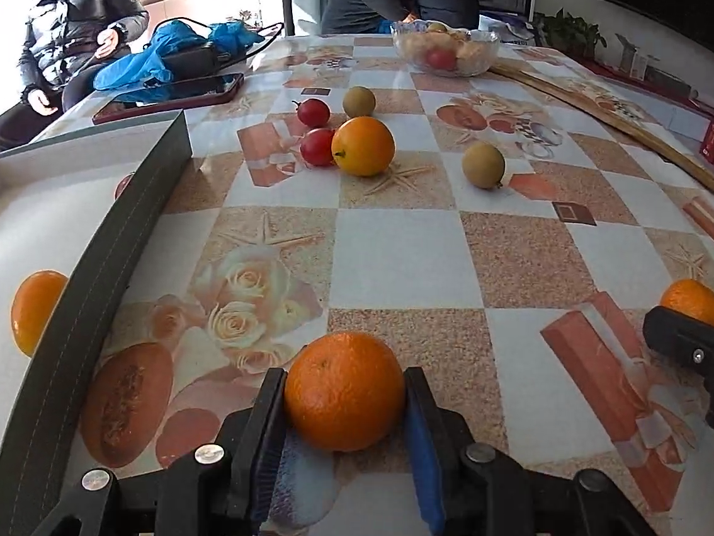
<question>Pushing the tray at (14, 214) leftward: does that bring it nearer the image centre?</question>
<answer>No</answer>
<question>If someone blew on the tray at (14, 214) from the side facing away from the middle of the photo, which way would it drift in the image, right or left?</question>
<answer>Right</answer>
